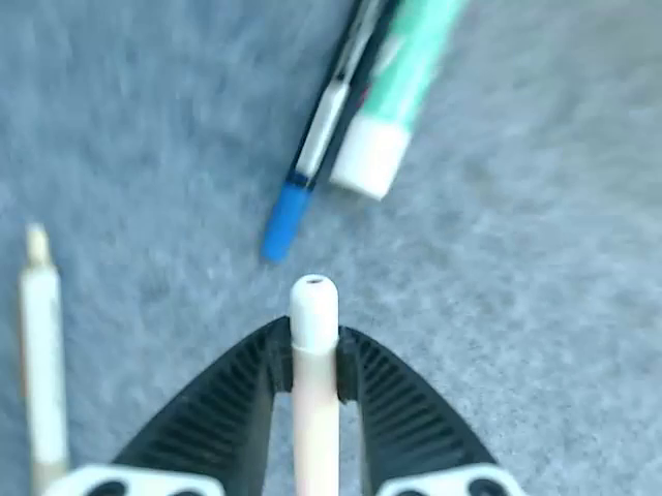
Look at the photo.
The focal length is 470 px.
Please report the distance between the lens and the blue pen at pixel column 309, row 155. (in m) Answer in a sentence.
In camera coordinates, the blue pen at pixel column 309, row 155 has a depth of 0.160 metres.
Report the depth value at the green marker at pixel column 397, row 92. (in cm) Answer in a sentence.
The green marker at pixel column 397, row 92 lies at roughly 15.3 centimetres from the camera.
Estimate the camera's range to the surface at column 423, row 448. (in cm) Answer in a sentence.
The distance from the camera to the surface at column 423, row 448 is 8.4 centimetres.
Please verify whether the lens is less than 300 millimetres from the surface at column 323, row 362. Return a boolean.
True
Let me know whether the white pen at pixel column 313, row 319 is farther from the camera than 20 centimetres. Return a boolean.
False
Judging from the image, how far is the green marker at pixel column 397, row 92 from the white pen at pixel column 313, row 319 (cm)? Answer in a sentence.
The white pen at pixel column 313, row 319 lies at a distance from the green marker at pixel column 397, row 92 of about 8.1 centimetres.
